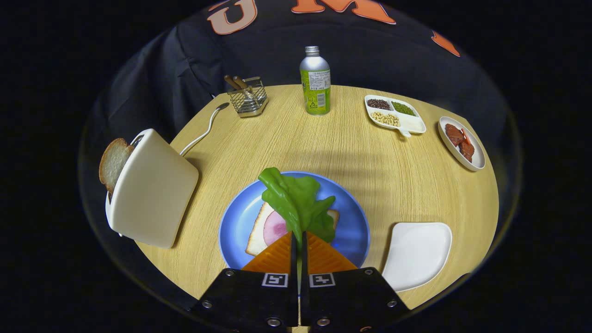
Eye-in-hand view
Prompt: The spot at (x=294, y=119) nearer to the lens than the spot at (x=181, y=227)? Answer yes or no.
Response: no

Prompt: What's the distance from my viewpoint to the ham-topped bread at (x=264, y=228)?
Response: The depth is 18.5 cm.

Prompt: What's farther from the viewpoint: the leafy greens at (x=296, y=201) or the spot at (x=388, y=219)?
Response: The spot at (x=388, y=219) is deeper.

Prompt: What's the distance from my viewpoint to the blue plate at (x=354, y=222)?
Response: Close to 18.1 cm.

